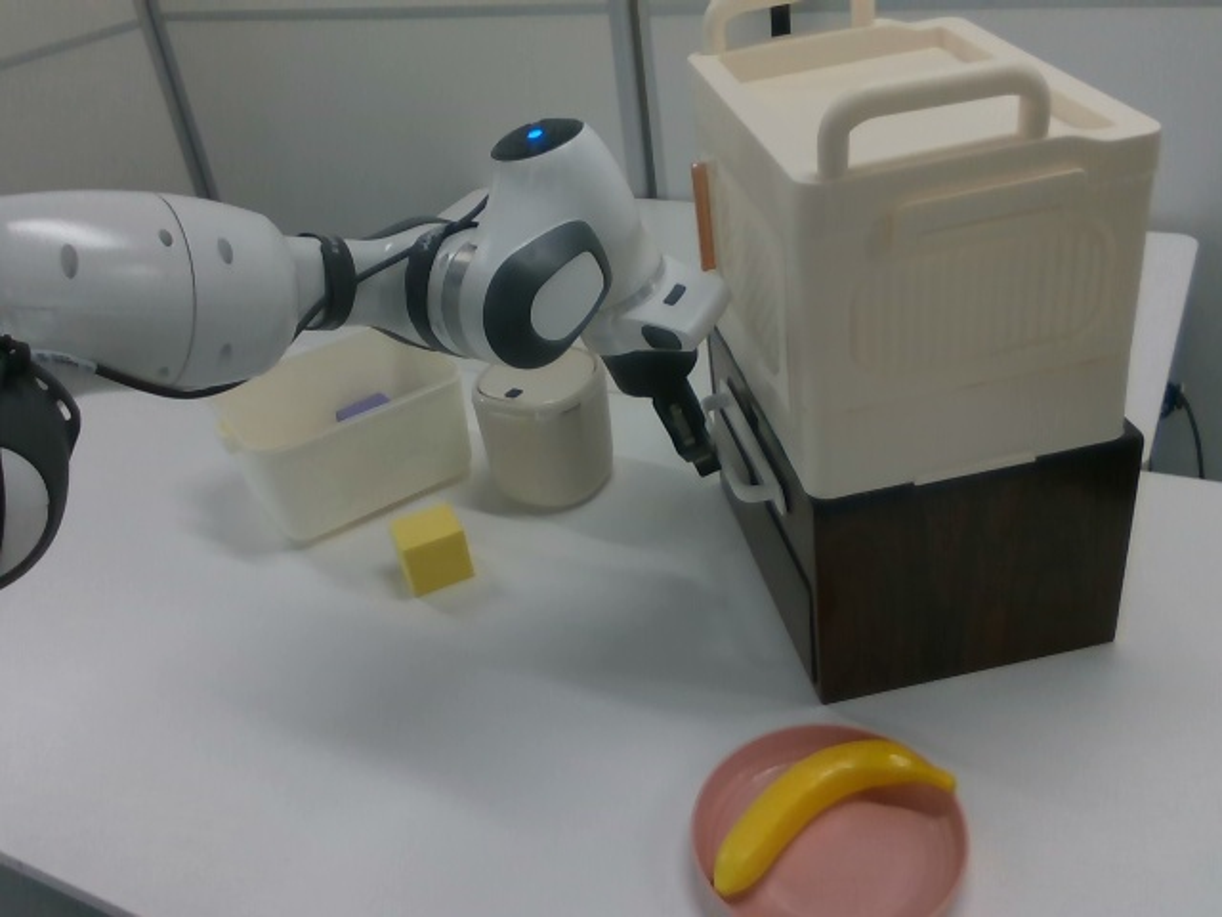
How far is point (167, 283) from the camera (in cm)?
59.9
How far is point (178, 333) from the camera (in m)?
0.610
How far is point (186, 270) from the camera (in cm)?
60.7
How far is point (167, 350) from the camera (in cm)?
61.1
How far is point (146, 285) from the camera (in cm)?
59.2
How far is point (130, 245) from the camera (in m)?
0.591
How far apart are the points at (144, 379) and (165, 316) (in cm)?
4.1
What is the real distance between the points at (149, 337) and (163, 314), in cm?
1.4
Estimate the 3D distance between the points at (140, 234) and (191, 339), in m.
0.059
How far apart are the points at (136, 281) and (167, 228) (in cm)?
3.7
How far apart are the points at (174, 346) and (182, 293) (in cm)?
2.9
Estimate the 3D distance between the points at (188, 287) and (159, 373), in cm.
5.0
